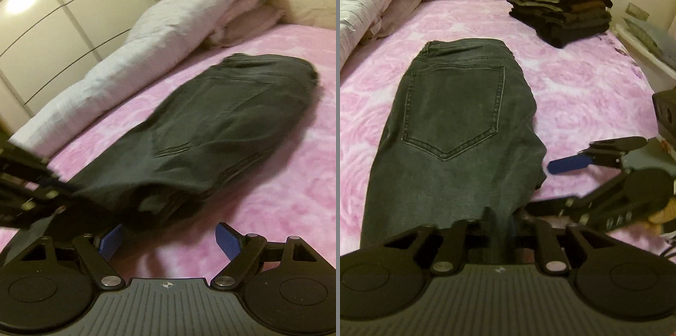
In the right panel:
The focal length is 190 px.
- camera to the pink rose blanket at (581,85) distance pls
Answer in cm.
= 33.8
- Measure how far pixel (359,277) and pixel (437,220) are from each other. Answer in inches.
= 5.9
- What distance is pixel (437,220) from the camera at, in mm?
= 190
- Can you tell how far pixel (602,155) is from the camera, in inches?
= 8.5
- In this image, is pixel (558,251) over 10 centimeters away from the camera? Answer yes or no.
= no
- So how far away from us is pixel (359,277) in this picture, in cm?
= 4.2
